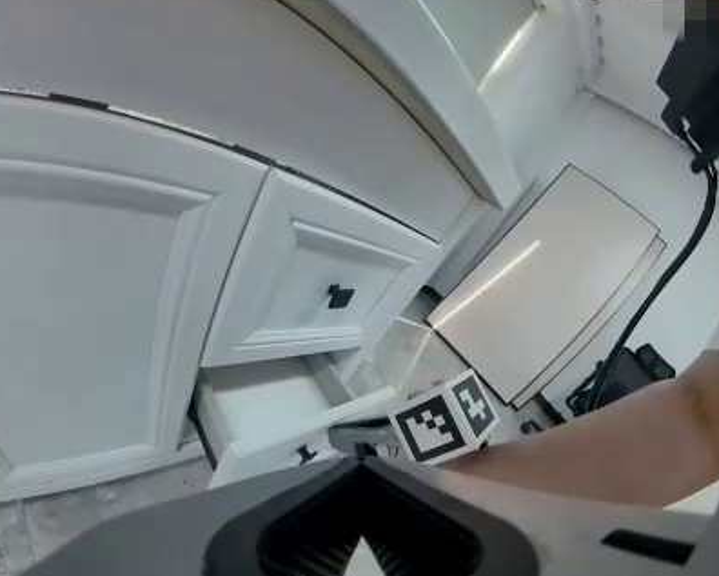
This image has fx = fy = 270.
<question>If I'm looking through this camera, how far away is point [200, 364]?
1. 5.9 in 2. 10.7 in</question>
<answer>2. 10.7 in</answer>
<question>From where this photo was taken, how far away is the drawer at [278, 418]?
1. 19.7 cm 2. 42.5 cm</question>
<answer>2. 42.5 cm</answer>
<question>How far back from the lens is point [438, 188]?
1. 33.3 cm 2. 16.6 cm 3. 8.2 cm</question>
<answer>1. 33.3 cm</answer>
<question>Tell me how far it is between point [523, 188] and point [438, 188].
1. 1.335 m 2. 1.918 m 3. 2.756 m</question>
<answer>3. 2.756 m</answer>
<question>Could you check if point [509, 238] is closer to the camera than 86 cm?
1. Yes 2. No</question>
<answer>2. No</answer>
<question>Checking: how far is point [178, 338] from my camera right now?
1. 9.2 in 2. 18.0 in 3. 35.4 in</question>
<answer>1. 9.2 in</answer>
